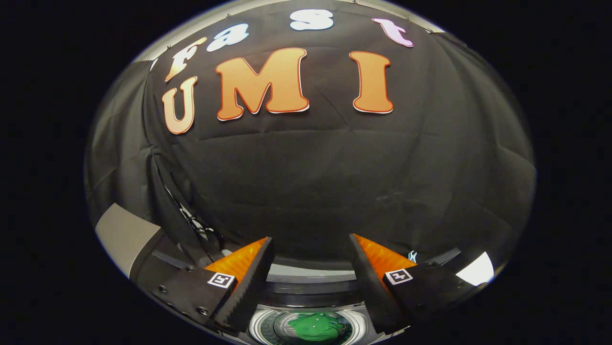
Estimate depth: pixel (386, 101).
I'd say 0.466 m.
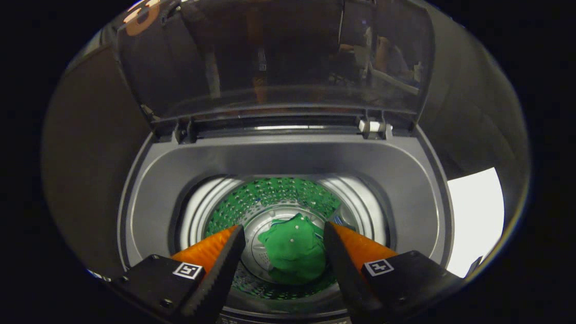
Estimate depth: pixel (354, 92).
I'd say 0.187 m.
